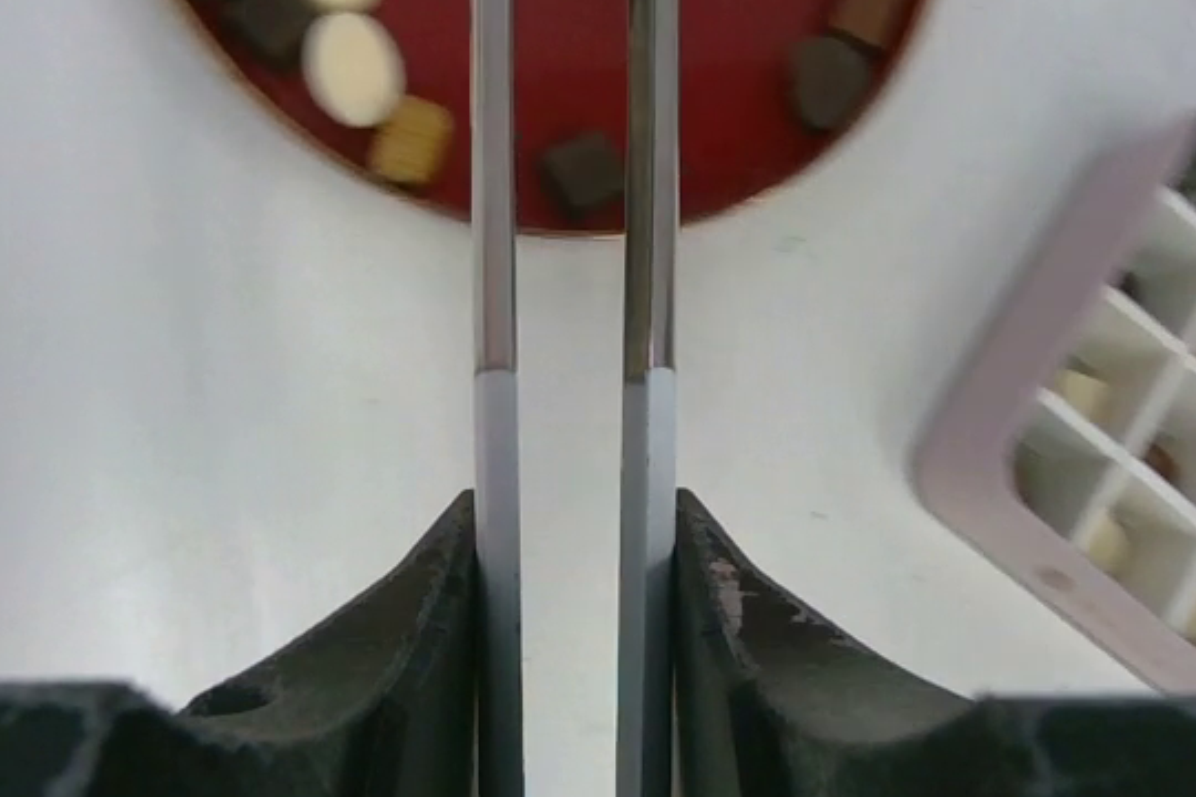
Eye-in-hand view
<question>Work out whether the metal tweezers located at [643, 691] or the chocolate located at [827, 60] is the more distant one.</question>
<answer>The chocolate.</answer>
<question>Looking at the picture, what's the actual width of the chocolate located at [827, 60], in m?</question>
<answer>Roughly 0.031 m.</answer>
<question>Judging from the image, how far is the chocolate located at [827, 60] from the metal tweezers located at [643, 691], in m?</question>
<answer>Roughly 0.299 m.</answer>
